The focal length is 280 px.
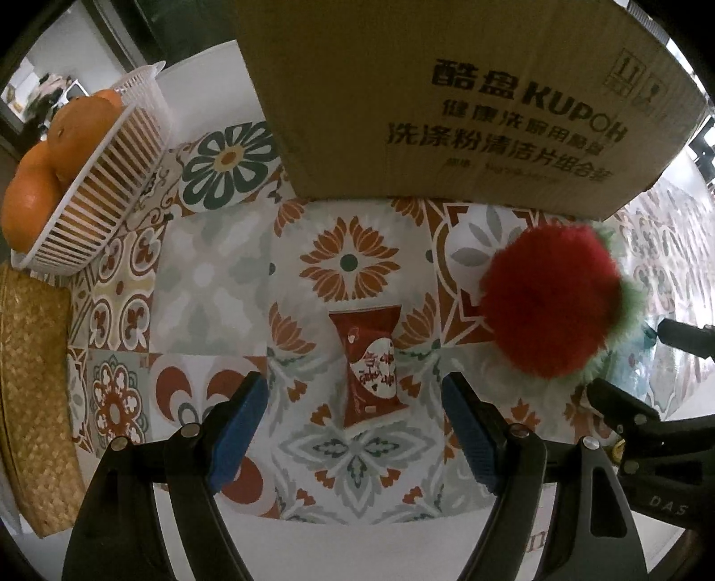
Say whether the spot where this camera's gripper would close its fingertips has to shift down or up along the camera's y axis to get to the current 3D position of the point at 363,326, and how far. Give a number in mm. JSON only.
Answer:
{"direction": "up", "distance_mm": 25}

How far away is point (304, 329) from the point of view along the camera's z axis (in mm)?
144

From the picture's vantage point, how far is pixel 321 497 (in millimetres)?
122

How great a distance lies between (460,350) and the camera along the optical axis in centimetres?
13.6

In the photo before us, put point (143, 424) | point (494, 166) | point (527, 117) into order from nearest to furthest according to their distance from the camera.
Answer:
point (527, 117), point (494, 166), point (143, 424)

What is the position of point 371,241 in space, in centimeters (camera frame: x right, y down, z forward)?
(1.0, -3.6, 15.4)

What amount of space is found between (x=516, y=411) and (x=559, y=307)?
0.073 metres

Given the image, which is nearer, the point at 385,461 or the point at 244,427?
the point at 244,427

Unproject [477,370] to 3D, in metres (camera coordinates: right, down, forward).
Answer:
(0.065, 0.035, 0.133)

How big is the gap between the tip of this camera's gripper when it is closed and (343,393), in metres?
0.013

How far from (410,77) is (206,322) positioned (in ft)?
0.533

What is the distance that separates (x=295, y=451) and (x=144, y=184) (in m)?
0.252

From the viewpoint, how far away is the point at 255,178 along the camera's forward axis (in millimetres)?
171

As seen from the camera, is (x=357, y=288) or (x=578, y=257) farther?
(x=357, y=288)

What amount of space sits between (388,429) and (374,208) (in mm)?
125

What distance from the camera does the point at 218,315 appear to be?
0.149 meters

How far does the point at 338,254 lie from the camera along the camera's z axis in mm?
153

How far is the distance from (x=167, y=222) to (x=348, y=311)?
16.0cm

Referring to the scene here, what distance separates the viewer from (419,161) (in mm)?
120

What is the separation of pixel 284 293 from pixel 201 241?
7.6cm

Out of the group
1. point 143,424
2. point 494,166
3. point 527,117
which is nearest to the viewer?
point 527,117

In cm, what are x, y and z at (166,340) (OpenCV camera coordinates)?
(-12.3, 2.4, 14.8)

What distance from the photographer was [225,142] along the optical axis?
0.184 m

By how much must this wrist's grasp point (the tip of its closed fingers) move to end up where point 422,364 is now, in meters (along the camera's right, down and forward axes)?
(0.035, -0.003, 0.006)

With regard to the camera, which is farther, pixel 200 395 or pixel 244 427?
pixel 200 395

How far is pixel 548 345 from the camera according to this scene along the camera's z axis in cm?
9.0

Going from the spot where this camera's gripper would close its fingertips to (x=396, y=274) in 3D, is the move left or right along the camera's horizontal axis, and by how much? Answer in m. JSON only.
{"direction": "right", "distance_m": 0.023}
